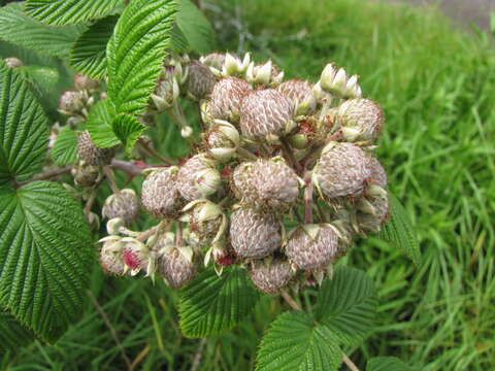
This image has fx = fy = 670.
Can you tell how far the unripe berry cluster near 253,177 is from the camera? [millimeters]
126

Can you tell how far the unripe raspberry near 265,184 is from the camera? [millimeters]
124

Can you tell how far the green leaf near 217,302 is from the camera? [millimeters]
160

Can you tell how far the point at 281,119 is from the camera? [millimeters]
129

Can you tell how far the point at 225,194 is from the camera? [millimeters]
139

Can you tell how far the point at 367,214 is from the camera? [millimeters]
137

